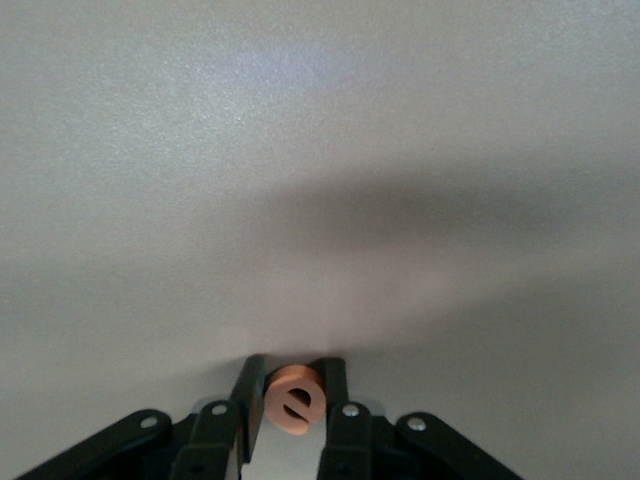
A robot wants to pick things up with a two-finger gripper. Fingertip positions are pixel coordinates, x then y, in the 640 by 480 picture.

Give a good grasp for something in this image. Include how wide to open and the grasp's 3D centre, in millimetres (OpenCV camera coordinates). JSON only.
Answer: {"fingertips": [[243, 391], [348, 395]], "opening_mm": 43, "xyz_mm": [-11, 63, 159]}

